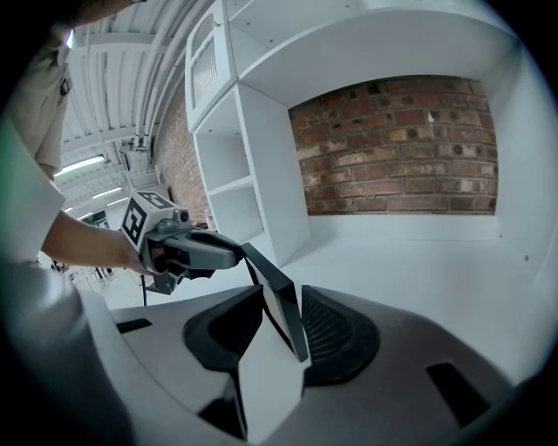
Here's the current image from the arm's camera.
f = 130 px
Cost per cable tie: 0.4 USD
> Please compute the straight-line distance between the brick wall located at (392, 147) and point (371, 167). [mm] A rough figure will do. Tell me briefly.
Somewhere around 103 mm.
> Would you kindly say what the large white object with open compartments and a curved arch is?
It is a white shelving unit, like a hutch or cabinet.
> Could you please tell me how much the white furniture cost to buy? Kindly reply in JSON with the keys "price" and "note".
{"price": null, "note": "The price can't be told from the photo."}
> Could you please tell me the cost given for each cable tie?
Each cable tie costs 0.4 USD.
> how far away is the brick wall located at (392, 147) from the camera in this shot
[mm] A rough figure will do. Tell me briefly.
The brick wall located at (392, 147) sits about 329 mm away.
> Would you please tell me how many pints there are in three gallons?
There are 24 pints in three gallons.
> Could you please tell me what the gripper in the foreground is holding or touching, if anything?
A thin, dark, flat-sided object
